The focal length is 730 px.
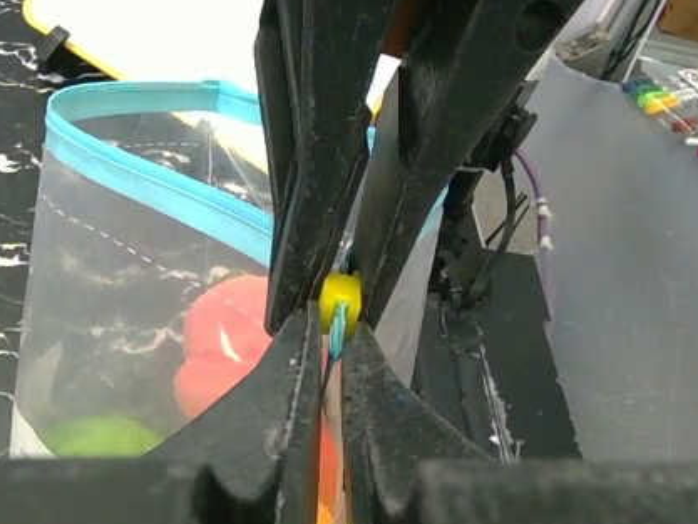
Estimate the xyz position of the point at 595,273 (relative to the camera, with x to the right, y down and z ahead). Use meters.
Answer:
(0.201, 0.009, 0.594)

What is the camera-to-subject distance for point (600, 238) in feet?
2.046

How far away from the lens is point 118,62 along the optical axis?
55.9cm

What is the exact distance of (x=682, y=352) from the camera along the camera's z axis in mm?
560

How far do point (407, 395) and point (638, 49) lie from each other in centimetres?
78.8

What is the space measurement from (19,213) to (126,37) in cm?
17.0

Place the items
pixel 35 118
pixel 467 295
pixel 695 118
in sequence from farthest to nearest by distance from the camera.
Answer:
pixel 695 118 > pixel 35 118 > pixel 467 295

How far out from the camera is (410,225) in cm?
14.3

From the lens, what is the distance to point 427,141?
135 millimetres

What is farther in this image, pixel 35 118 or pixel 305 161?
pixel 35 118

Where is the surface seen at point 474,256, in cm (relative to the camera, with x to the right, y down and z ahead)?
(9.6, -0.4, 55.7)

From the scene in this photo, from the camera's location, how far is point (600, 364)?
532 millimetres

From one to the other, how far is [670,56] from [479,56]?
2.778 ft

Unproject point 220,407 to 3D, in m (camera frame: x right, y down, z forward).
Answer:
(-0.017, 0.019, 0.097)

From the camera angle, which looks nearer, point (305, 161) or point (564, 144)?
point (305, 161)

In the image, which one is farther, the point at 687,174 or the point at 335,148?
the point at 687,174

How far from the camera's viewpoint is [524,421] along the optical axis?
0.479 metres

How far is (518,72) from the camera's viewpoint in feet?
0.426

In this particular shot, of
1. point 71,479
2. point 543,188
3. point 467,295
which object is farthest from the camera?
point 543,188

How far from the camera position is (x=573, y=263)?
0.595 metres

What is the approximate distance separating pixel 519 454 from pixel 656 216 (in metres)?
0.316

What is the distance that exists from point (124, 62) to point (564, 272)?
386 mm

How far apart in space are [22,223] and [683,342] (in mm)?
497
